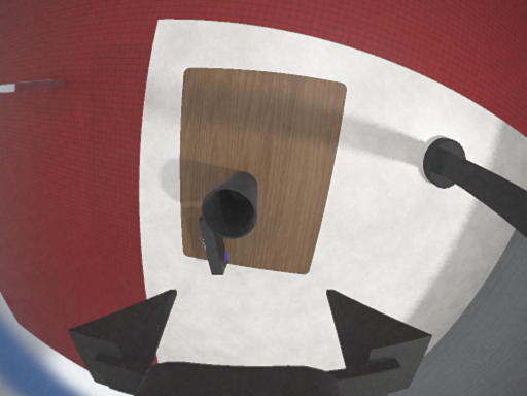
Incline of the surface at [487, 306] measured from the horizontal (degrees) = 90
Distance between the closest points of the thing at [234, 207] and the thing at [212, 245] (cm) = 3.3
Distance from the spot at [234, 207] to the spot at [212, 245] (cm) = 8.1
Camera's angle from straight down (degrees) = 23
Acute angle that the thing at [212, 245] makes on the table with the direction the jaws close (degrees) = 85
